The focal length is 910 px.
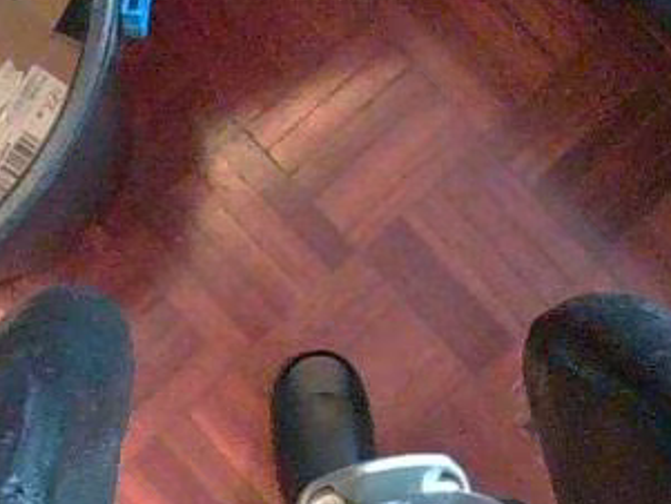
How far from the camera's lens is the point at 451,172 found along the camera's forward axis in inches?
26.00

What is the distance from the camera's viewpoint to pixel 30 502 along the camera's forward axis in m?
0.062

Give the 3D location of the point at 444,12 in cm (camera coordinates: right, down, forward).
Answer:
(7.8, -17.5, 66.9)

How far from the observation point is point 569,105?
0.672 m

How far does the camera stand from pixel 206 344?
635 mm

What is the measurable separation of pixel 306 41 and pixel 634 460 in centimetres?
60.5

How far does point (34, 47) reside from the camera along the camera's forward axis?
48.9 centimetres

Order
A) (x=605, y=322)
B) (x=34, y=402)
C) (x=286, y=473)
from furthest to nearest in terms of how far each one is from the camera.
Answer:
(x=286, y=473) → (x=605, y=322) → (x=34, y=402)

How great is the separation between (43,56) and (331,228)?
0.798 ft

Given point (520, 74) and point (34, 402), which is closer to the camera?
point (34, 402)

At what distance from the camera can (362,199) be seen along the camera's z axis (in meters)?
0.653

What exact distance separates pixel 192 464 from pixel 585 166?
35.6 cm

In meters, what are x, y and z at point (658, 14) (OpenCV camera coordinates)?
(0.231, -0.171, 0.668)

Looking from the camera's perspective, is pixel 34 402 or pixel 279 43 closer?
pixel 34 402

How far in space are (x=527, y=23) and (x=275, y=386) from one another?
0.323 meters

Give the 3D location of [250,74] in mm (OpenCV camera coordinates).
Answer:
(-63, -129, 652)

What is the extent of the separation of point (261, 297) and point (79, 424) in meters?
0.570

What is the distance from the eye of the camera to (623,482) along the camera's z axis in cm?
8.3

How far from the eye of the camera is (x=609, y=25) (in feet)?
2.225

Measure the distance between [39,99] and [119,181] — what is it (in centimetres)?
13.3

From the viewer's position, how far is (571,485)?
9.8cm

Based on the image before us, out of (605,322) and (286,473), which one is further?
(286,473)

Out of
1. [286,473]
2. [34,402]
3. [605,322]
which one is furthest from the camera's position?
[286,473]
